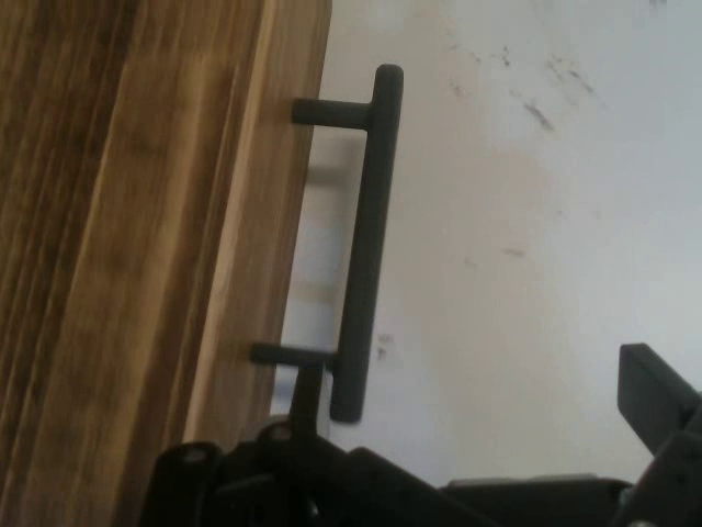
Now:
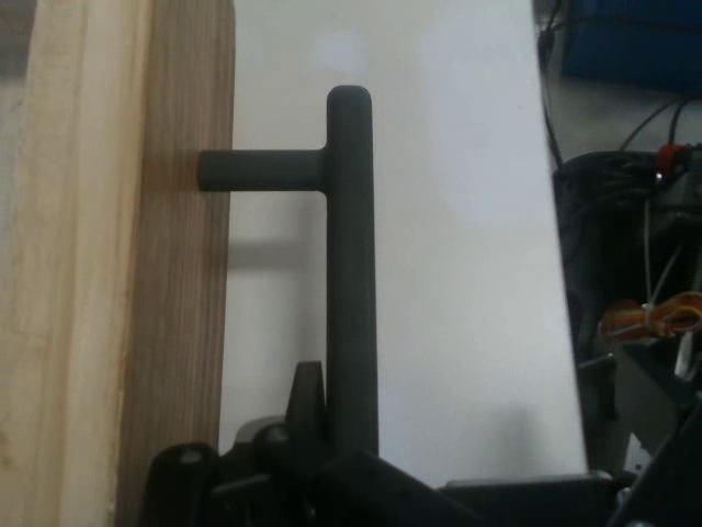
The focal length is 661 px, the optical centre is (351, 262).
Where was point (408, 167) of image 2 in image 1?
out of view
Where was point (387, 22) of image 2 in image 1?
out of view
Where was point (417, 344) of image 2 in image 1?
out of view
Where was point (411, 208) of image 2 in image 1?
out of view
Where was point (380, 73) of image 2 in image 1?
out of view
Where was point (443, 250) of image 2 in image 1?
out of view
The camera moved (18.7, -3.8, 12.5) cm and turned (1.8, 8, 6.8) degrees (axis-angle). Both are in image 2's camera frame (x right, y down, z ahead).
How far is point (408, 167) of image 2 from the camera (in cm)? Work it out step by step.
In image 1: out of view, so can't triangulate
Depth by eye ≈ 28.9 cm
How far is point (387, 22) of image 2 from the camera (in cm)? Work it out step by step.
In image 1: out of view, so can't triangulate
Depth by eye ≈ 31.1 cm
